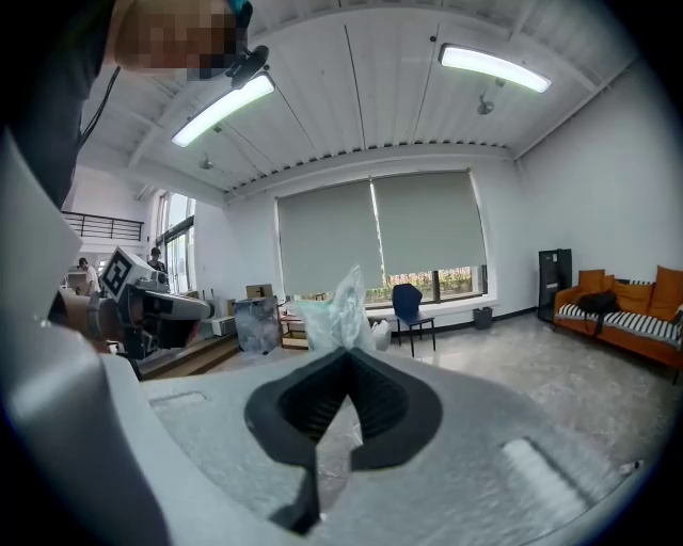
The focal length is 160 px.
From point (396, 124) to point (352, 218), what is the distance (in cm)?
155.6

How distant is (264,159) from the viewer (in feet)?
7.01

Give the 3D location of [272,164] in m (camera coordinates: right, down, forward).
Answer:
(-1.215, -1.774, 2.332)

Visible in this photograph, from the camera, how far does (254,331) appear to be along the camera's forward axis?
2.18m

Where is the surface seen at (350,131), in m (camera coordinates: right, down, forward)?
(0.092, -1.904, 1.834)

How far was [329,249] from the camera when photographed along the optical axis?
267.9 cm

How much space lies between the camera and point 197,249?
10.310ft

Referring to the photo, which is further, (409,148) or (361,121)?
(409,148)

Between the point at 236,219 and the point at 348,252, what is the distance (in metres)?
2.43

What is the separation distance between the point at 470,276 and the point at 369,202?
2.20 m

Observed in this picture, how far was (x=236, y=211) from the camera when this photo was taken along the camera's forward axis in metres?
2.88

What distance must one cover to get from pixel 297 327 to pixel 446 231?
295.4 centimetres

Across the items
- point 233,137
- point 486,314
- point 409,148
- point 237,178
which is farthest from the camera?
point 237,178

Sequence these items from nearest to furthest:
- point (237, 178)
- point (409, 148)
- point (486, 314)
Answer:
1. point (486, 314)
2. point (409, 148)
3. point (237, 178)

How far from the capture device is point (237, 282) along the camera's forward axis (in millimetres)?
2889

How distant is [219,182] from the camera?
240.7cm

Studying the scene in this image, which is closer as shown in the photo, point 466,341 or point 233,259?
point 466,341

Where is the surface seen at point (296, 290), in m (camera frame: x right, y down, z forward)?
(-0.862, 0.397, 2.817)

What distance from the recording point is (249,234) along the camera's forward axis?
2.83 meters

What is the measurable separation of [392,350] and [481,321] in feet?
4.80

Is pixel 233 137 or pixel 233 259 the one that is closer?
pixel 233 137

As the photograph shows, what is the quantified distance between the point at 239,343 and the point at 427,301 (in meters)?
3.27

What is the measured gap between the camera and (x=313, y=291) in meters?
2.75
